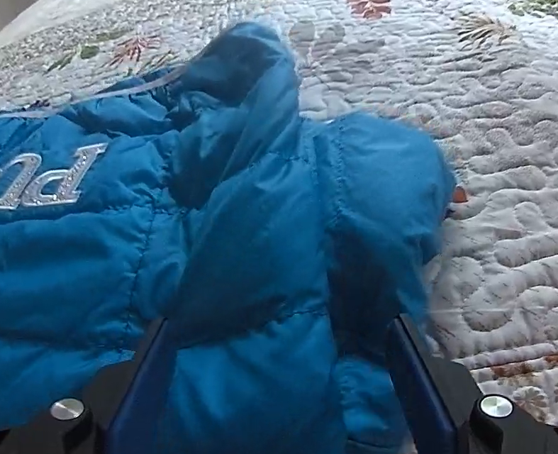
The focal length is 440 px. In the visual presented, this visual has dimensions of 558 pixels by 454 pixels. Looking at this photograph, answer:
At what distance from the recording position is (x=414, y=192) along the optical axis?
15.7 centimetres

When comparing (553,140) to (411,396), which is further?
(553,140)

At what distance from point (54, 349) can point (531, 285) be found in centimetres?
19.8

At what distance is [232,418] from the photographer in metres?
0.110

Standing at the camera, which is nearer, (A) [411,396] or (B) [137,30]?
(A) [411,396]

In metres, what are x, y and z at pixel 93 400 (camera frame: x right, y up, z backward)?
(-0.038, -0.036, -0.079)

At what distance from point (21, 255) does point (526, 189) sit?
25.2cm

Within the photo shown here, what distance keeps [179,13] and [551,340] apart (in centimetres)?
55.5

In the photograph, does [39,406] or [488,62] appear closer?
[39,406]

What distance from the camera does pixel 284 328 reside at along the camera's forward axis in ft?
0.412

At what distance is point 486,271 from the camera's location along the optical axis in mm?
183

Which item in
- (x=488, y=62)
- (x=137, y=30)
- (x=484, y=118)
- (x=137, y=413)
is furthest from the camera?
(x=137, y=30)

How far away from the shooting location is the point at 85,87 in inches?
16.42

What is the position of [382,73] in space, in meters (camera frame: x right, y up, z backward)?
(0.080, 0.119, -0.317)

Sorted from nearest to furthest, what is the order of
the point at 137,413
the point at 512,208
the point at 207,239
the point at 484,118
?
the point at 137,413 < the point at 207,239 < the point at 512,208 < the point at 484,118

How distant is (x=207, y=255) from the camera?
0.456 ft

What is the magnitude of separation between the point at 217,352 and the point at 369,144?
108 mm

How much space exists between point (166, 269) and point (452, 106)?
0.724 ft

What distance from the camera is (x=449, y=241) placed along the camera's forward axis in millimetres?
199

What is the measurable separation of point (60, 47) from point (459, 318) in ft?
2.115

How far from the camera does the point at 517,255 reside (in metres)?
0.185

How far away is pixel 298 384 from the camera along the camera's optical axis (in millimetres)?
113

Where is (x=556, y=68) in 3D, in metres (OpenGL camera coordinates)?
(0.228, 0.128, -0.287)
